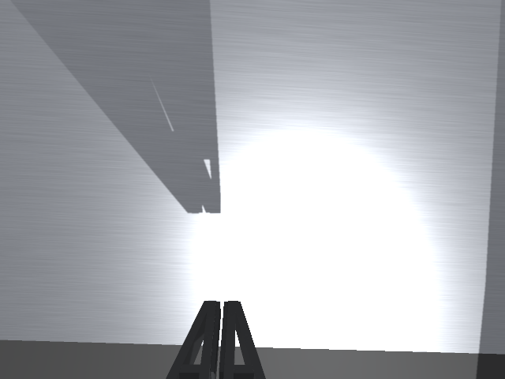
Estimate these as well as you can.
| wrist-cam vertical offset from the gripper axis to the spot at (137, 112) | Up: 48 millimeters. |
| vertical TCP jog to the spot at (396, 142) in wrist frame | Up: 39 millimeters. |
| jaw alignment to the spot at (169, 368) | Left: 23 millimeters, down: 52 millimeters. |
